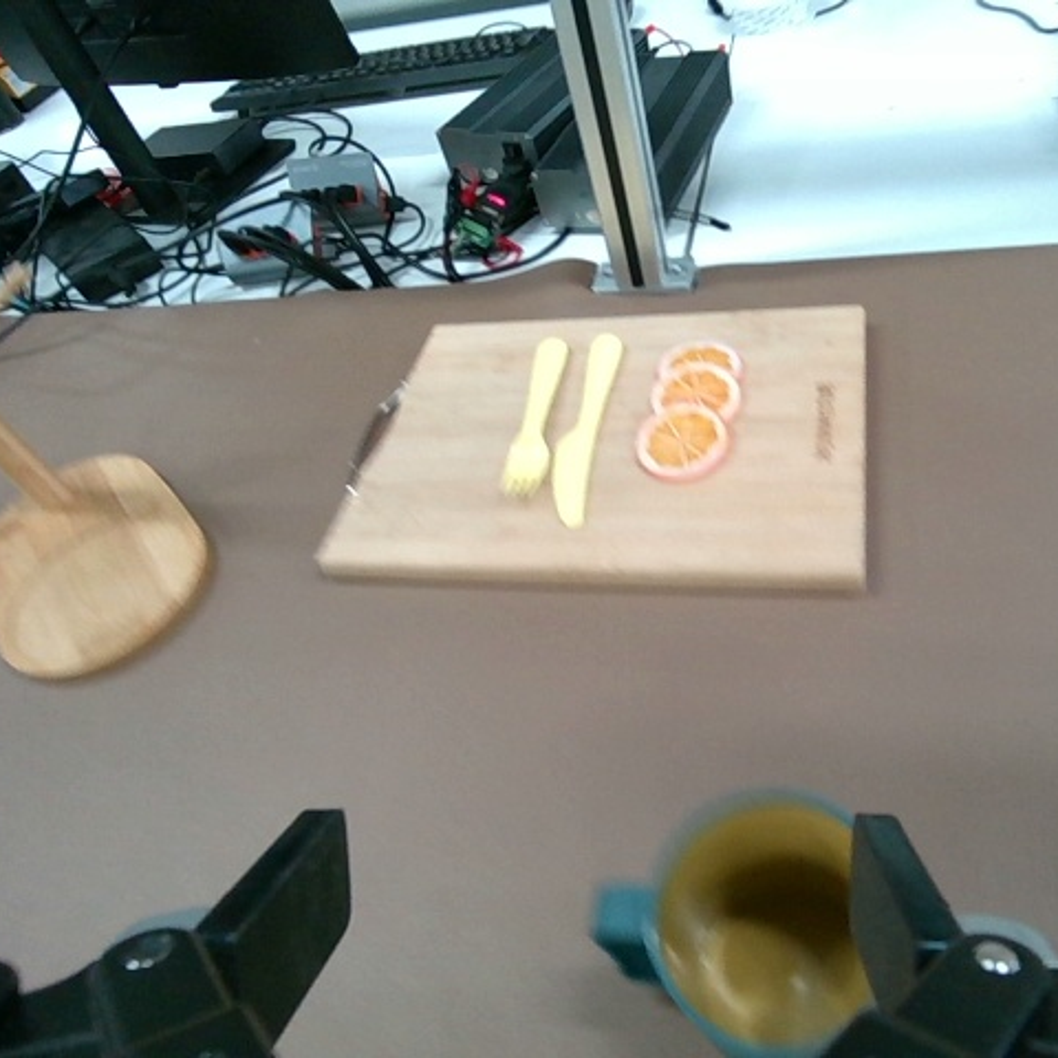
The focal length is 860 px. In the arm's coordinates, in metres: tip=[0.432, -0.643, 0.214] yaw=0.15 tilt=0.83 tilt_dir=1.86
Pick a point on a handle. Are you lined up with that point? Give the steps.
Handle: pixel (620, 929)
Where the gripper would land if lowered vertically: (692, 1023)
Gap right in the picture ≈ -0.027 m
Gap up in the picture ≈ 0.035 m
Picture right, in the arm's axes = (cos(yaw), sin(yaw)) = (cos(0.15), sin(0.15)) = (0.989, 0.149)
Picture up, in the arm's axes = (-sin(yaw), cos(yaw)) = (-0.149, 0.989)
Move = gap right × picture right + gap up × picture up = -0.027 × (0.989, 0.149) + 0.035 × (-0.149, 0.989) = (-0.032, 0.031) m
Target = tip + move = (0.432, -0.643) + (-0.032, 0.031) = (0.400, -0.612) m
Distance to move = √((-0.032)² + 0.031²) = 0.045 m
Lined up (within 0.02 m)? 0.045 ≥ 0.02, so no
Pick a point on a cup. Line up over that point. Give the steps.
Cup: pixel (757, 951)
Where the gripper would land if lowered vertically: (692, 1023)
Gap right in the picture ≈ 0.020 m
Gap up in the picture ≈ 0.031 m
Picture right, in the arm's axes = (cos(yaw), sin(yaw)) = (cos(0.15), sin(0.15)) = (0.989, 0.149)
Picture up, in the arm's axes = (-sin(yaw), cos(yaw)) = (-0.149, 0.989)
Move = gap right × picture right + gap up × picture up = 0.020 × (0.989, 0.149) + 0.031 × (-0.149, 0.989) = (0.015, 0.034) m
Target = tip + move = (0.432, -0.643) + (0.015, 0.034) = (0.447, -0.609) m
Distance to move = √(0.015² + 0.034²) = 0.037 m
Lined up before the move (within 0.02 m)? 0.037 ≥ 0.02, so no
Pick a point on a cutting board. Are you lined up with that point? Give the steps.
Cutting board: pixel (605, 532)
Where the gripper would land if lowered vertically: (692, 1023)
Gap right in the picture ≈ -0.048 m
Gap up in the picture ≈ 0.273 m
Picture right, in the arm's axes = (cos(yaw), sin(yaw)) = (cos(0.15), sin(0.15)) = (0.989, 0.149)
Picture up, in the arm's axes = (-sin(yaw), cos(yaw)) = (-0.149, 0.989)
Move = gap right × picture right + gap up × picture up = -0.048 × (0.989, 0.149) + 0.273 × (-0.149, 0.989) = (-0.088, 0.263) m
Target = tip + move = (0.432, -0.643) + (-0.088, 0.263) = (0.344, -0.380) m
Distance to move = √((-0.088)² + 0.263²) = 0.277 m
Lined up (within 0.02 m)? 0.277 ≥ 0.02, so no
